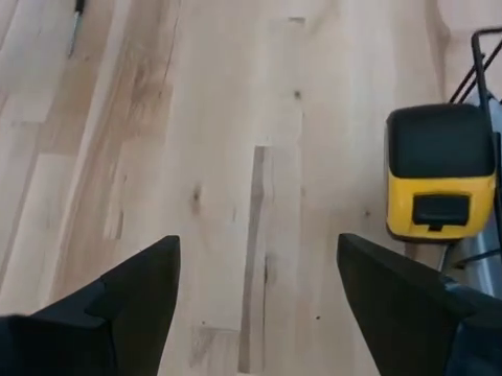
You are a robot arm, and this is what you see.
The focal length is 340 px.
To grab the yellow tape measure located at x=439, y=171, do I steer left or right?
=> Right for the yellow tape measure located at x=439, y=171.
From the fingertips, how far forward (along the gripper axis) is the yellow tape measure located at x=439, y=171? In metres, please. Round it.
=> 0.07 m in the pointing direction.
